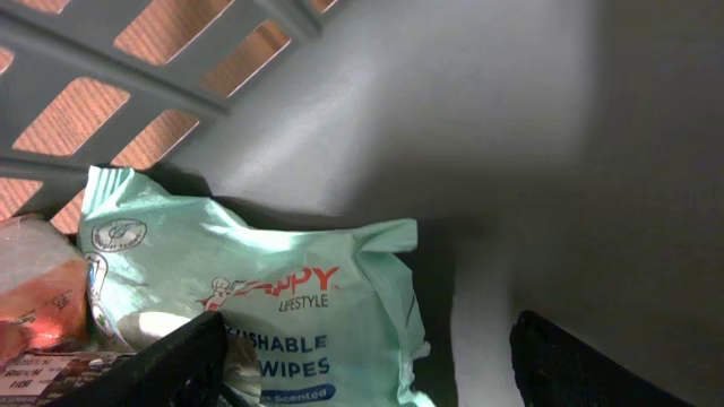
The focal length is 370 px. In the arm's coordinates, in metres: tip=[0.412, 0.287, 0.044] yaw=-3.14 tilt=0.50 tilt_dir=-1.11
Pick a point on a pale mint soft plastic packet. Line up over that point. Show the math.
Pale mint soft plastic packet: pixel (310, 293)
Going straight down, the gripper lands at: (360, 333)
Error right in the picture ~ -0.011 m
Error up in the picture ~ 0.012 m
Picture right, in the arm's axes = (cos(yaw), sin(yaw)) = (cos(-3.14), sin(-3.14)) = (-1.000, -0.002)
Picture up, in the arm's axes = (-sin(yaw), cos(yaw)) = (0.002, -1.000)
Move = error right * picture right + error up * picture up = -0.011 * (-1.000, -0.002) + 0.012 * (0.002, -1.000) = (0.011, -0.012) m
New position = tip + move = (0.412, 0.287) + (0.011, -0.012) = (0.423, 0.275) m
Length of the move = sqrt(0.011**2 + (-0.012)**2) = 0.016 m
Lined up before the move (within 0.02 m)? 0.016 < 0.02, so yes
